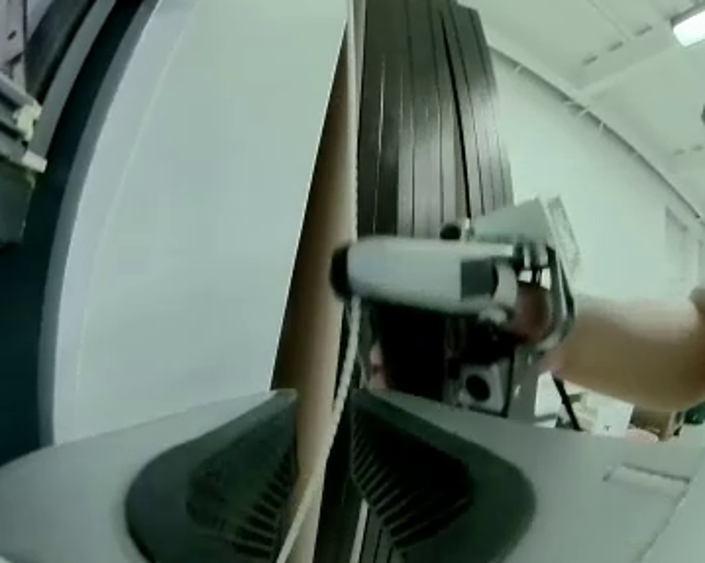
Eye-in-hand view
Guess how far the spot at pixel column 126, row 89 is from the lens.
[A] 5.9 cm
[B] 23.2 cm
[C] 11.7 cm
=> B
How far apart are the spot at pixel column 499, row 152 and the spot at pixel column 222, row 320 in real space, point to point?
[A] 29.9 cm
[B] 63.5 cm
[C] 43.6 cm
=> B
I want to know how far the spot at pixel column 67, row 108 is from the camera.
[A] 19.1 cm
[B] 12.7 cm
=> A
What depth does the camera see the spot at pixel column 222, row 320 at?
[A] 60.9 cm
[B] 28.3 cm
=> B
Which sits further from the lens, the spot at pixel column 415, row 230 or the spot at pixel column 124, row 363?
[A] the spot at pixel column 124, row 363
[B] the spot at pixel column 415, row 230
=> B
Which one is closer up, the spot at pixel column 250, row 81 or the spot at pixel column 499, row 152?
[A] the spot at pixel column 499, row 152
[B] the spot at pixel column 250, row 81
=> B
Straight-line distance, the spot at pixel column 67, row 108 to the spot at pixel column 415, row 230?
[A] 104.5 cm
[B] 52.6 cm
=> B
